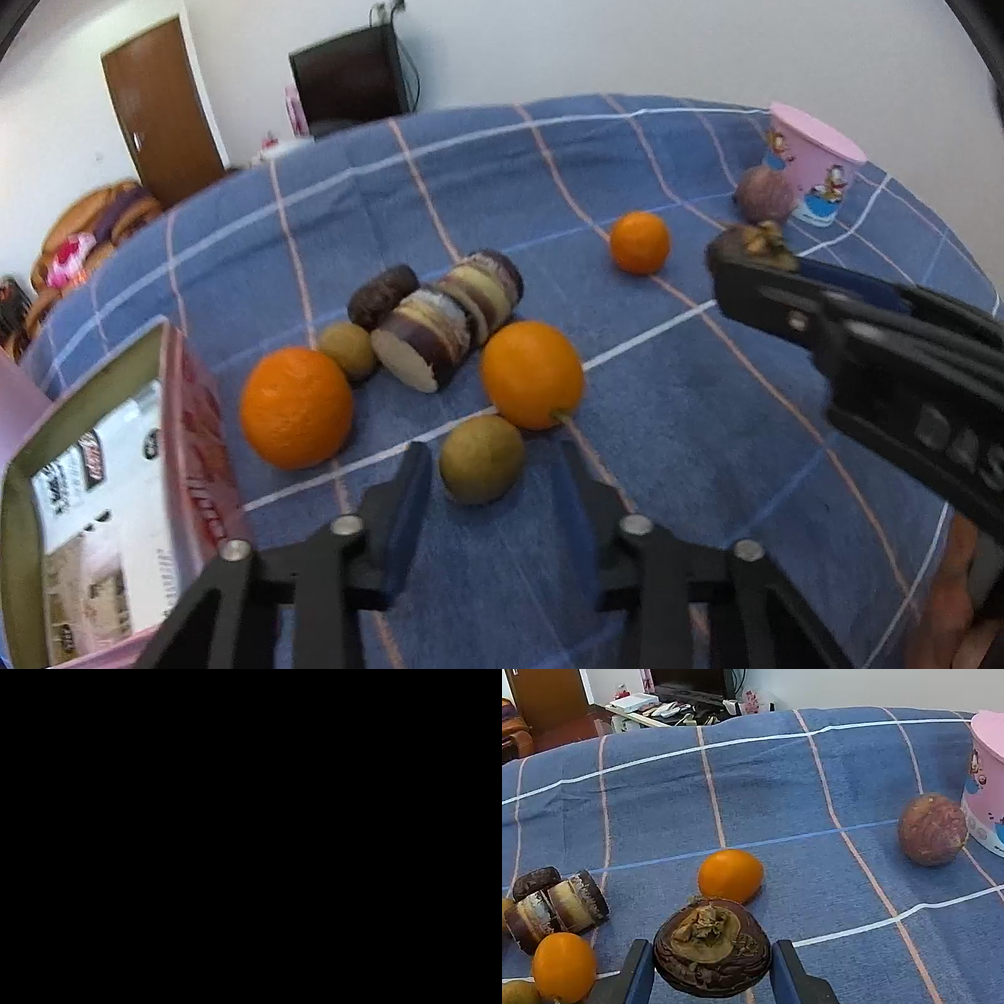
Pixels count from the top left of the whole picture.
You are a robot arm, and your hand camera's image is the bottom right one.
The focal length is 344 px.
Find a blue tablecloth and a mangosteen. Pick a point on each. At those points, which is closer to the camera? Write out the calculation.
Blue tablecloth: pixel (900, 997), depth ≈ 13.8 cm
Mangosteen: pixel (712, 955), depth ≈ 10.6 cm
Depths: 10.6 < 13.8
Answer: mangosteen
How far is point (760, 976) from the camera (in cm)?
10.7
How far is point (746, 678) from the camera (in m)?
1.43
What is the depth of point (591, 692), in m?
3.65
